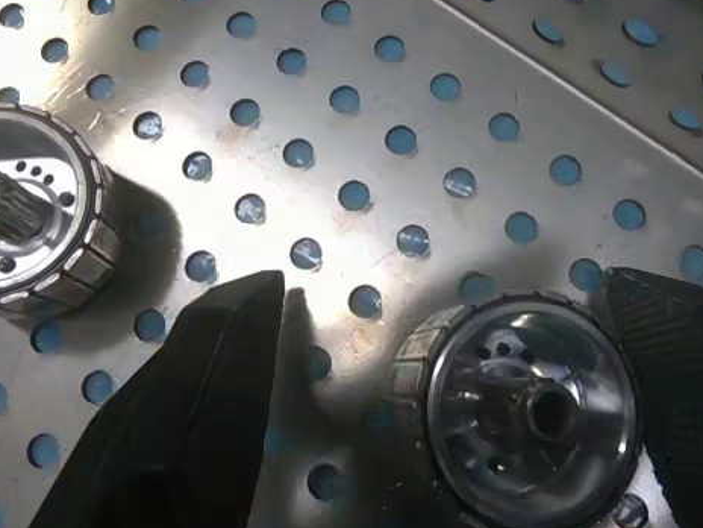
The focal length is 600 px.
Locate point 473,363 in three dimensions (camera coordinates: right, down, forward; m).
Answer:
(0.018, 0.015, 0.087)

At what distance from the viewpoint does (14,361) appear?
115 mm

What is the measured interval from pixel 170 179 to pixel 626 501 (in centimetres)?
10.4

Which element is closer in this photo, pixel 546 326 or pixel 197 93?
pixel 546 326

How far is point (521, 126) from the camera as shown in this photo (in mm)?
117

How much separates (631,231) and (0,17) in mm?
143

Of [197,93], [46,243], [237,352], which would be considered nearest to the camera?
[237,352]

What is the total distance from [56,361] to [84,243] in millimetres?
28

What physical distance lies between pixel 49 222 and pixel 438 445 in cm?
7.6

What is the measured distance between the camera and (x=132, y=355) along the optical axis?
113mm

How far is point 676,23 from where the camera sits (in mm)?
102

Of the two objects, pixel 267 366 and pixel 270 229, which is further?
pixel 270 229

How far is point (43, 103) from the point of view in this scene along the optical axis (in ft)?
0.42

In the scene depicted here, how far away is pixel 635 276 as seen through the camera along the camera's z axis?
0.318 ft

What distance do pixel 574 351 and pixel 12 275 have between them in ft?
0.29

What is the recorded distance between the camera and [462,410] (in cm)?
8.7

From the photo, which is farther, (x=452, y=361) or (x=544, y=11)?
(x=544, y=11)

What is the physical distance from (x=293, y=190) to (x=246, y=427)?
0.172 feet

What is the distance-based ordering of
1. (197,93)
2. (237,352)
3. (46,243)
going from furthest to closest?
1. (197,93)
2. (46,243)
3. (237,352)

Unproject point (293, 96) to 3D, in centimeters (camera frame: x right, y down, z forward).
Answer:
(-1.2, -3.5, 12.3)

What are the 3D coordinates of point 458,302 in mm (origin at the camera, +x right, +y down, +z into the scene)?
(20, 7, 112)

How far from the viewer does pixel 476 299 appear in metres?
0.11

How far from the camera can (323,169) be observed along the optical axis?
120mm
